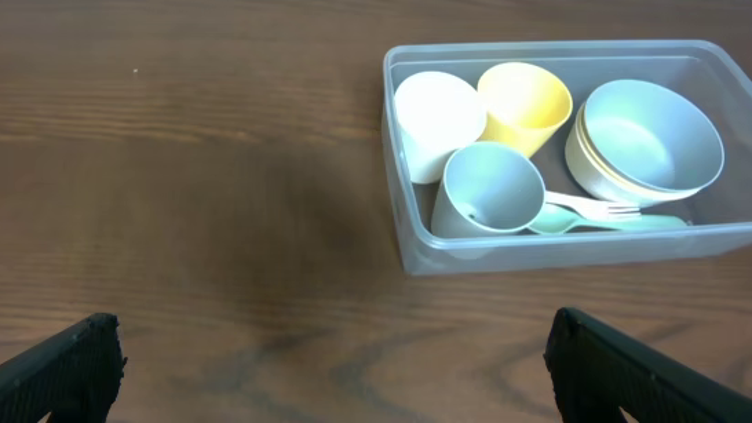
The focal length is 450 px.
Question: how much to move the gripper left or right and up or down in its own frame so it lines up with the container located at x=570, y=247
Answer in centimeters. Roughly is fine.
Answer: 17 centimetres right, 11 centimetres down

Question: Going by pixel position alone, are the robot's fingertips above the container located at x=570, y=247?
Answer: no

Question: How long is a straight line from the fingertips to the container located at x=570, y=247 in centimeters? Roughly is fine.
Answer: 28 centimetres

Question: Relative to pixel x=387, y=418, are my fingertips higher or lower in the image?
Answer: higher

